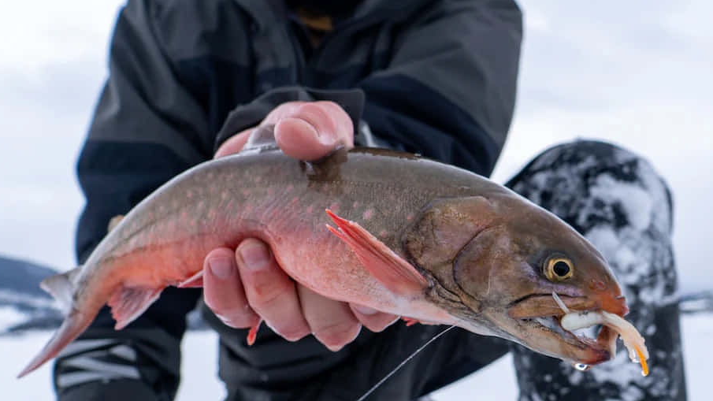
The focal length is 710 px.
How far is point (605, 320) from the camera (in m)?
0.313
